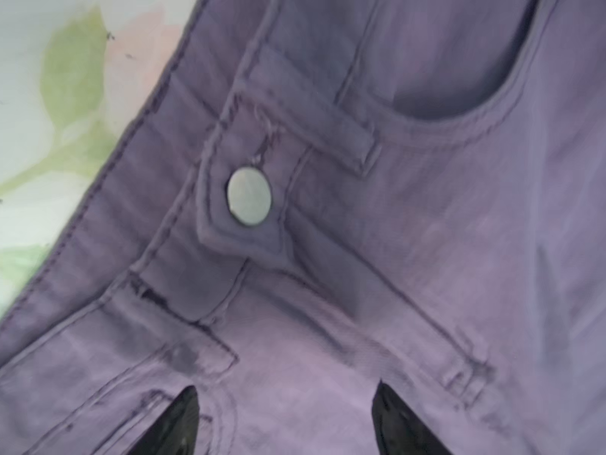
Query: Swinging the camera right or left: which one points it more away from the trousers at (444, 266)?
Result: left
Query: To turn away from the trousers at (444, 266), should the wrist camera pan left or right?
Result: left
